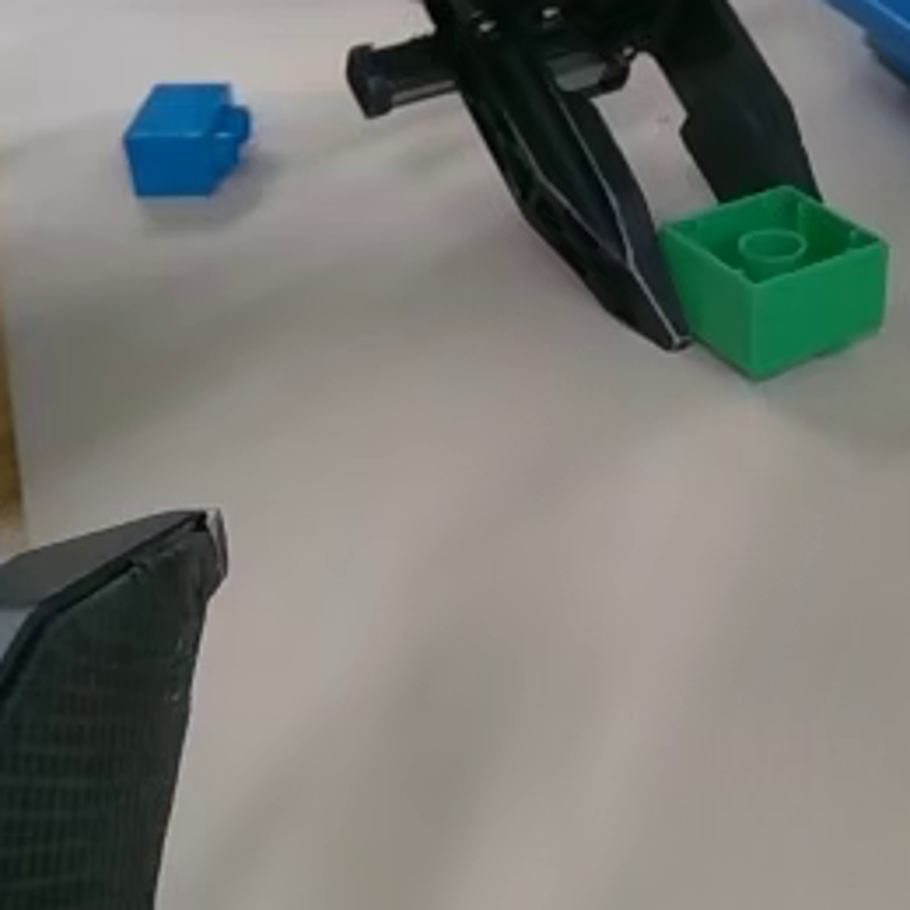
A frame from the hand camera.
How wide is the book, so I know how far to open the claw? book not found
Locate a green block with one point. (775,281)
